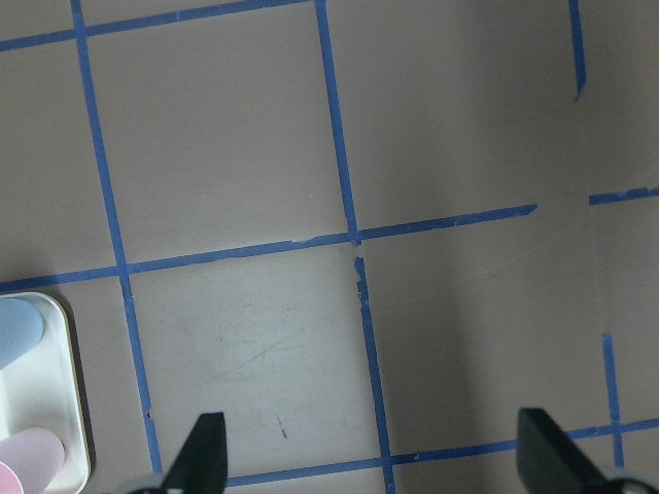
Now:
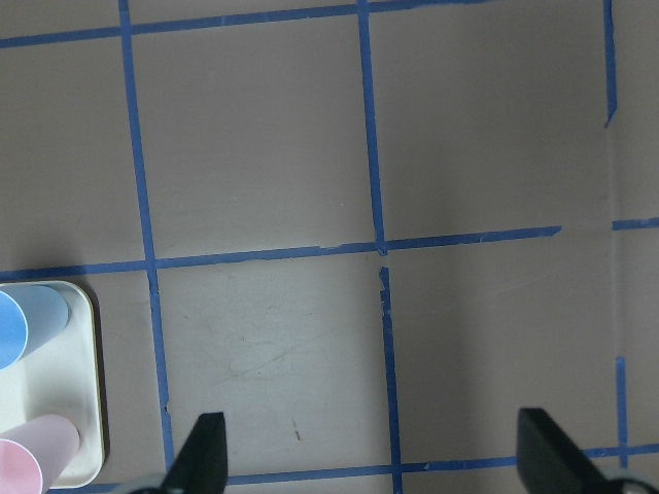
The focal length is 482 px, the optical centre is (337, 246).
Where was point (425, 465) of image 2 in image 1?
[415, 456]
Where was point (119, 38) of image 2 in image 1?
[74, 41]
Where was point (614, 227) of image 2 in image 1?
[591, 202]
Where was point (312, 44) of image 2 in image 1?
[270, 35]
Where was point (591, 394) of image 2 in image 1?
[579, 373]
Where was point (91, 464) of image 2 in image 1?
[77, 475]
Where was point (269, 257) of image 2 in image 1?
[241, 255]
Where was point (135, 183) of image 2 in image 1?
[101, 189]
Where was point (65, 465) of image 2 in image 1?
[50, 479]
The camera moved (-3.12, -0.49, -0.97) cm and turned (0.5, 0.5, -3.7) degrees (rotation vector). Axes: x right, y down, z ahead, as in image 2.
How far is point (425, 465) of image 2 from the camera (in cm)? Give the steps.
Match in image 1: (415, 456)
Lens distortion: small
Corrected for the turn = (415, 456) rotated by (-0.5, -0.5, 3.7) degrees = (397, 465)
Disparity in x = 397 - 425 = -28 px
Pixels from centre = 397 - 337 = 60 px
Depth = (focal length × move right - pixels from centre × move ahead) / disparity = (482 × (-3.12) - 60 × (-0.97)) / (-28) = (-1503.84 - (-58.2)) / (-28) = -1445.64 / (-28) = 51.6 cm
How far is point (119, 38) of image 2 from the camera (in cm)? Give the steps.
Match in image 1: (74, 41)
Lens distortion: small
Corrected for the turn = (74, 41) rotated by (-0.5, -0.5, 3.7) degrees = (83, 28)
Disparity in x = 83 - 119 = -36 px
Pixels from centre = 83 - 337 = -254 px
Depth = (focal length × move right - pixels from centre × move ahead) / disparity = (482 × (-3.12) - (-254) × (-0.97)) / (-36) = (-1503.84 - 246.38) / (-36) = -1750.22 / (-36) = 48.6 cm
